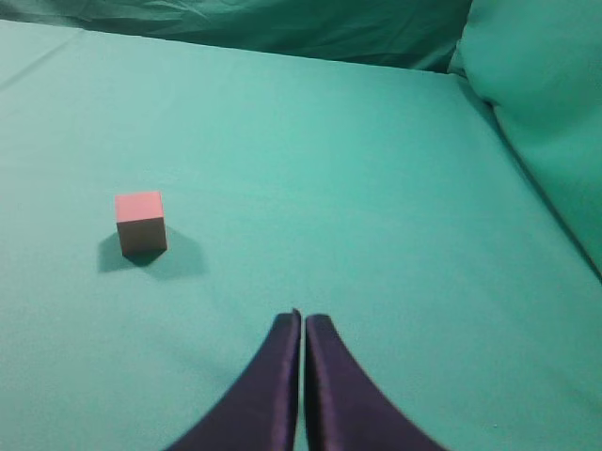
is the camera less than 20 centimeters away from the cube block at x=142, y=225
Nope
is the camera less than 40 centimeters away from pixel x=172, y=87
Nope
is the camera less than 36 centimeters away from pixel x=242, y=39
Nope
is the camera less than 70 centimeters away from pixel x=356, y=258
Yep
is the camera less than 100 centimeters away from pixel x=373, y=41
Yep
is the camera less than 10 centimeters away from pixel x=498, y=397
Nope
